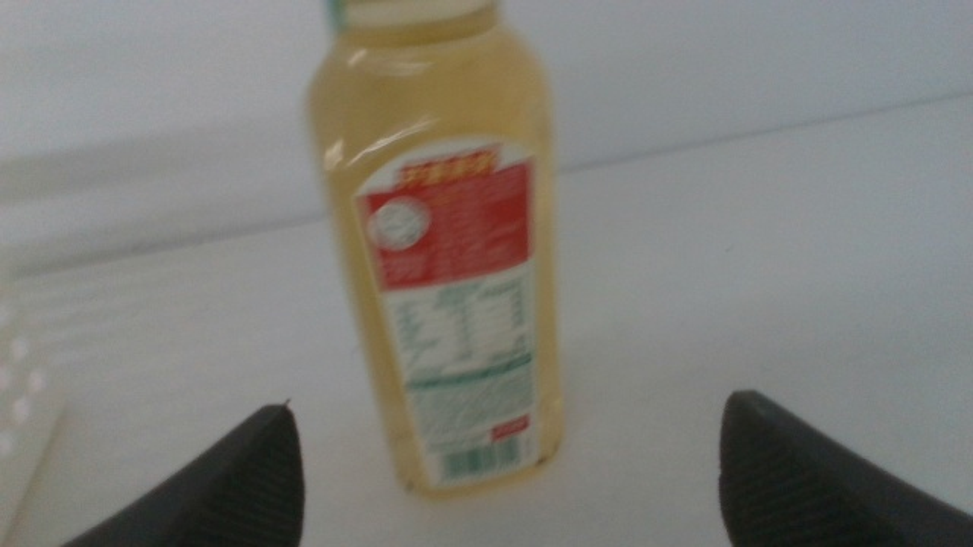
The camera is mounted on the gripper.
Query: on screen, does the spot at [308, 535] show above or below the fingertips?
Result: Below.
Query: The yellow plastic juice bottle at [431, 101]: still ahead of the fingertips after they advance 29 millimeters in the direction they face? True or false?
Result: True.
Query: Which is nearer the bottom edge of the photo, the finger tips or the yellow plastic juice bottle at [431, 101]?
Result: The finger tips.
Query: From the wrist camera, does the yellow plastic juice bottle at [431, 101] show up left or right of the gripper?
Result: Left.
